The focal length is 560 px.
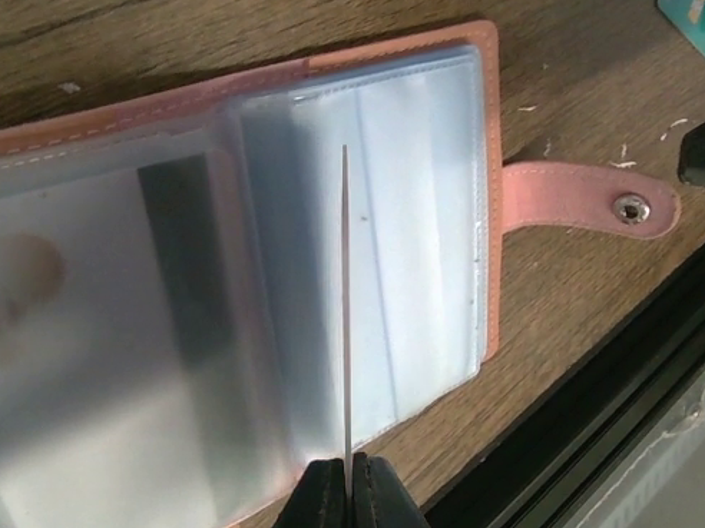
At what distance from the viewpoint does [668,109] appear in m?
0.221

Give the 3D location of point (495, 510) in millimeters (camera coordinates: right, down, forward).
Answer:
(62, 106, 238)

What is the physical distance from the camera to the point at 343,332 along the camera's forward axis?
13.5 cm

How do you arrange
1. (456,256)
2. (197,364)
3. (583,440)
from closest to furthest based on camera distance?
(197,364)
(456,256)
(583,440)

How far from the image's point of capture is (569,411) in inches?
10.34

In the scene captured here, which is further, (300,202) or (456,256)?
(456,256)

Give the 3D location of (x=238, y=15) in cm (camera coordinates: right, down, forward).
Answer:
(-2.2, -4.7, 10.8)

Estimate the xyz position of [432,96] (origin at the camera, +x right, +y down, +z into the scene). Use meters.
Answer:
(0.019, -0.040, 0.134)

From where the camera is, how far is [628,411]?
290mm

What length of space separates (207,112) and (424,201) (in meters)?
0.060

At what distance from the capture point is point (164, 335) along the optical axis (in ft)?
0.349

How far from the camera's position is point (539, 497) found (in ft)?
0.849

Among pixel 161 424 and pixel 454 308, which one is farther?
pixel 454 308

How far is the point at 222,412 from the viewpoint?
0.394 feet

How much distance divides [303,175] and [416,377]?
2.85 inches

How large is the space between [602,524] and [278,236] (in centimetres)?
29.4

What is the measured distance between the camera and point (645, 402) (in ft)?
0.990

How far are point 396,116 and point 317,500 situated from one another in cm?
8.7

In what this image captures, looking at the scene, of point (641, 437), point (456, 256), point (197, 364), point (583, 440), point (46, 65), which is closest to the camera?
point (46, 65)

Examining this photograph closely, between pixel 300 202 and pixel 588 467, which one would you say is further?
pixel 588 467

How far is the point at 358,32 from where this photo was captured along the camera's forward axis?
0.412 feet

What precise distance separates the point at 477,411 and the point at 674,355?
0.560 ft

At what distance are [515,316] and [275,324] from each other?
0.106 meters
